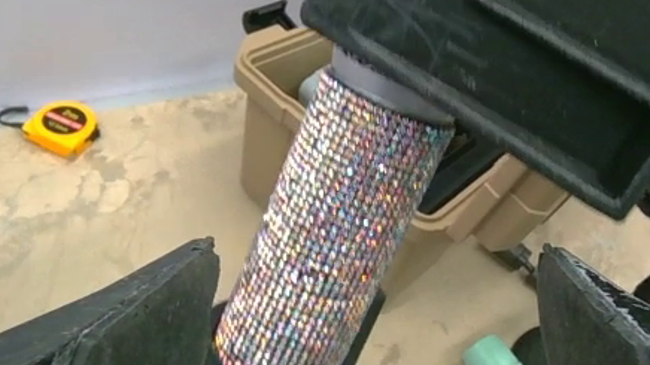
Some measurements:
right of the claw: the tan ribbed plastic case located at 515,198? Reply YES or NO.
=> YES.
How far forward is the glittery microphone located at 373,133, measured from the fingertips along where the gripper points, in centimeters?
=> 3 cm.
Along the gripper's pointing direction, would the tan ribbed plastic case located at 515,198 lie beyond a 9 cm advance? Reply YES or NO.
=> YES.
